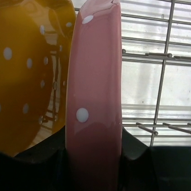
> If I'm looking through this camera, how far away is the orange-yellow plate located at (8, 71)?
Approximately 11.5 centimeters.
> What is the depth value of the spot at (171, 104)?
Roughly 30.2 centimeters.
> How far apart are the orange-yellow plate located at (8, 71) and the spot at (30, 76) in real space, point to point?
~2.7 centimeters
